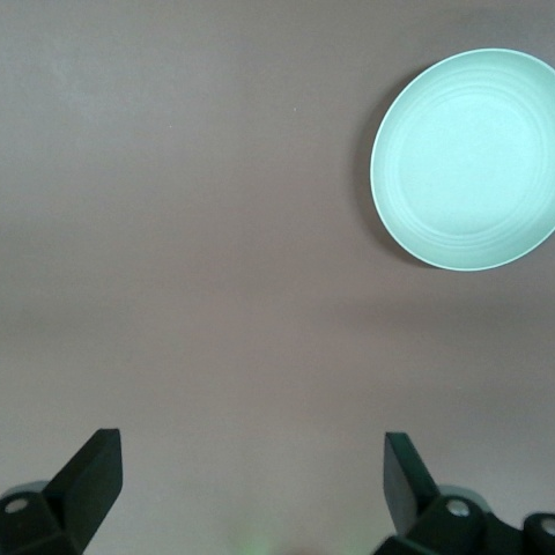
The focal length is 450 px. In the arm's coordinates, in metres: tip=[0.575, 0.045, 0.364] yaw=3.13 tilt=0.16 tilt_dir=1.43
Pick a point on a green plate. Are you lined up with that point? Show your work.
Green plate: at (482, 143)
Where the gripper would land: (279, 244)
Offset right in the image ≈ 0.217 m
Offset up in the image ≈ 0.109 m
Image right, in the arm's axes = (cos(yaw), sin(yaw)) = (cos(3.13), sin(3.13)) = (-1.000, 0.012)
Image up, in the arm's axes = (-sin(yaw), cos(yaw)) = (-0.012, -1.000)
Move = offset right * image right + offset up * image up = 0.217 * (-1.000, 0.012) + 0.109 * (-0.012, -1.000) = (-0.218, -0.106) m
Goal = tip + move = (0.575, 0.045) + (-0.218, -0.106) = (0.357, -0.061) m
Distance to move = sqrt((-0.218)^2 + (-0.106)^2) = 0.242 m
Lined up (within 0.02 m)? 0.242 >= 0.02, so no
